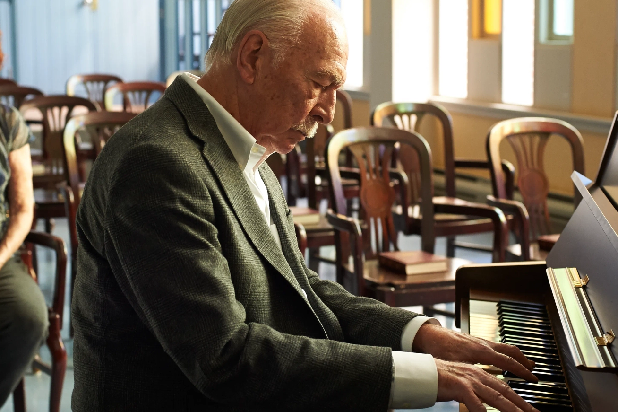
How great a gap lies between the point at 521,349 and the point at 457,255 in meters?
3.83

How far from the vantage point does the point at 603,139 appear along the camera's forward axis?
545 centimetres

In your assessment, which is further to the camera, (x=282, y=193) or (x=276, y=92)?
(x=282, y=193)

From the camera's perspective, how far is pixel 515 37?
21.1 feet

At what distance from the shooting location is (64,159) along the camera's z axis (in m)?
4.06

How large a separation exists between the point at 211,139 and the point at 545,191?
291 cm

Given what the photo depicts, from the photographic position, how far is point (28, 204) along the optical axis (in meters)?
3.01

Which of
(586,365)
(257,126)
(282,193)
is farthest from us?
(282,193)

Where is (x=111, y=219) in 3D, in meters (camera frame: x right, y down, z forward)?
(-0.30, 0.02, 1.41)

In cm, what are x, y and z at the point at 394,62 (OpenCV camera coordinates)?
(66, -110, 723)

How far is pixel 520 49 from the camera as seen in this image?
21.1ft

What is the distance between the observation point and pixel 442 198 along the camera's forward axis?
4.29 m

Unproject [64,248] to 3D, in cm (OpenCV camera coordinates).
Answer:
(-76, 13, 289)

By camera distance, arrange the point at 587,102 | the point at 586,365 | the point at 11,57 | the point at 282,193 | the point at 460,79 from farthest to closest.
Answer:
the point at 11,57, the point at 460,79, the point at 587,102, the point at 282,193, the point at 586,365

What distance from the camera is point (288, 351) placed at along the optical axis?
56.1 inches

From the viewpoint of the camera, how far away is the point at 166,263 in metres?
1.38

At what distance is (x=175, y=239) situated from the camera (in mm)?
1387

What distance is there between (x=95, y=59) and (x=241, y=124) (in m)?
9.35

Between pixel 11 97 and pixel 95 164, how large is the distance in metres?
5.41

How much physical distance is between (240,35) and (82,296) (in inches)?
19.9

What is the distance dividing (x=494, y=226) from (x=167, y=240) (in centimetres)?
253

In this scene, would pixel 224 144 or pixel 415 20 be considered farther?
pixel 415 20

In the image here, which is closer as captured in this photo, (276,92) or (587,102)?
(276,92)
